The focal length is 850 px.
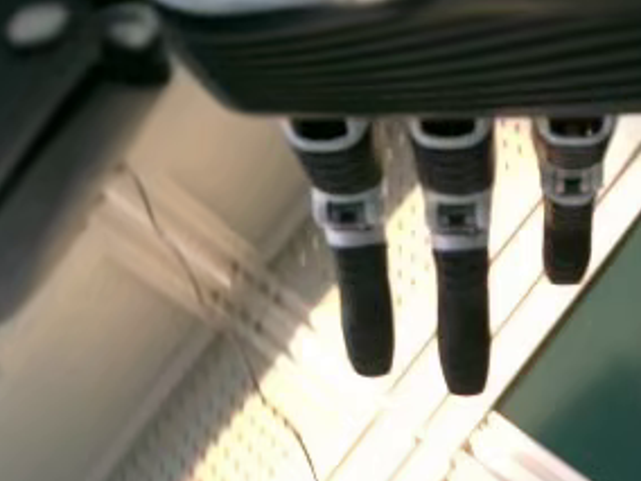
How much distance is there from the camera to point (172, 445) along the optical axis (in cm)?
95.4

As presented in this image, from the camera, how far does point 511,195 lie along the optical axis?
0.870 meters

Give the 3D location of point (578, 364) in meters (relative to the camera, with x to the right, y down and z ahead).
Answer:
(0.228, 0.109, 0.725)

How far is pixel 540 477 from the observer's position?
68.9 centimetres

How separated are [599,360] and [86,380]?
0.553 m

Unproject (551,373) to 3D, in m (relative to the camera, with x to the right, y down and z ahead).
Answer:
(0.207, 0.119, 0.739)

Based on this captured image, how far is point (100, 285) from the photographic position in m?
0.904

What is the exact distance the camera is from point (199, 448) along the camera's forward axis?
924 millimetres

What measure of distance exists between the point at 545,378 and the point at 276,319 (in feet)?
1.105

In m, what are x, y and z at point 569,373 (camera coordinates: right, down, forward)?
(0.221, 0.118, 0.727)

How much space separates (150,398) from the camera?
0.987 m

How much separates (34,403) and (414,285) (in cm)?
42.8

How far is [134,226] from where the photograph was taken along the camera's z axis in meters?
0.906

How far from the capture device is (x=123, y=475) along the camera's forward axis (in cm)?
97.6

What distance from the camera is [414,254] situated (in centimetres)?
89.7
